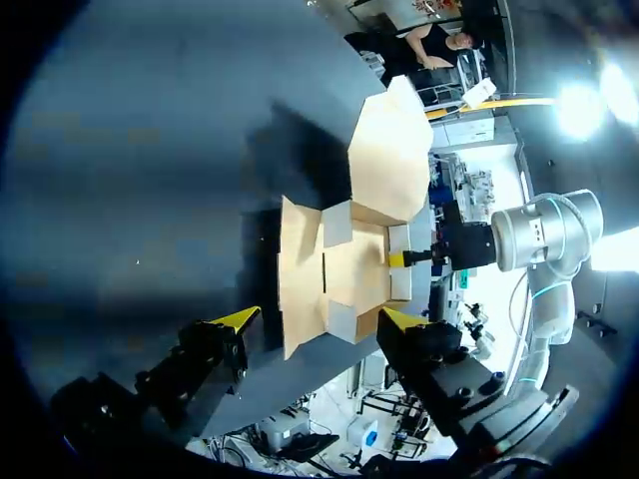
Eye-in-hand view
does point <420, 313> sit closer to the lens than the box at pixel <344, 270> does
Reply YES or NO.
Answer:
NO.
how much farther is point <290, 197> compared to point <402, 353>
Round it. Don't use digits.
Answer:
Thirteen centimetres.
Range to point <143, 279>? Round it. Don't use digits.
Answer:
Nine centimetres.
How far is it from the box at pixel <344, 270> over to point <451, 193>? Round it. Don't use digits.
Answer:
Four hundred sixty-one centimetres.
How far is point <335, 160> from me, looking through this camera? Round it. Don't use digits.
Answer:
Twenty-six centimetres.
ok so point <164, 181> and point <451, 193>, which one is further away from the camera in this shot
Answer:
Point <451, 193>.
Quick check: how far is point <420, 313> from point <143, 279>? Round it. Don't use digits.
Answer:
Sixty-nine centimetres.
